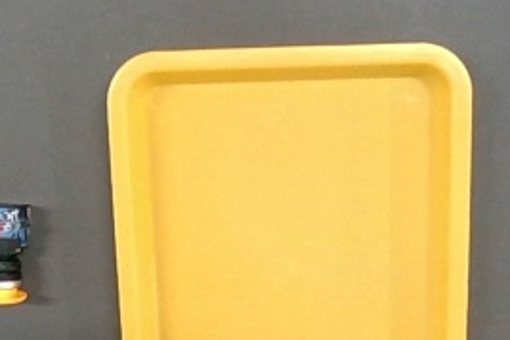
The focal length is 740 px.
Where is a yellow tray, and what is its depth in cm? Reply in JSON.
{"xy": [291, 180], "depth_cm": 57.4}
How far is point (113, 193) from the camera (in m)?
0.555
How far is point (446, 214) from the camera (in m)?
0.558
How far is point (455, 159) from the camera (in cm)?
54.4
